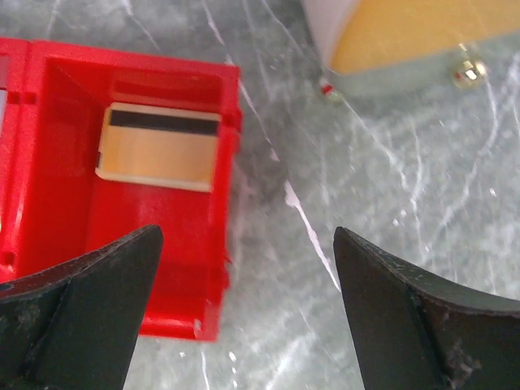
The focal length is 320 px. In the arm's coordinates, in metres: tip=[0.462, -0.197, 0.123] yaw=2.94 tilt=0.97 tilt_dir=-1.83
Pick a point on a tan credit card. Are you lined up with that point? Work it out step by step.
Tan credit card: at (159, 146)
Spot straight below the gripper: (252, 234)
Offset right in the picture ≈ -0.072 m
Offset up in the picture ≈ 0.066 m
Picture right, in the arm's axes = (cos(yaw), sin(yaw)) = (cos(2.94), sin(2.94)) = (-0.980, 0.200)
Picture up, in the arm's axes = (-sin(yaw), cos(yaw)) = (-0.200, -0.980)
Move = offset right * picture right + offset up * picture up = -0.072 * (-0.980, 0.200) + 0.066 * (-0.200, -0.980) = (0.057, -0.079) m
Goal = tip + move = (0.462, -0.197) + (0.057, -0.079) = (0.519, -0.276) m
Length of the move = sqrt(0.057^2 + (-0.079)^2) = 0.097 m
Lined up (within 0.02 m)? 0.097 >= 0.02, so no
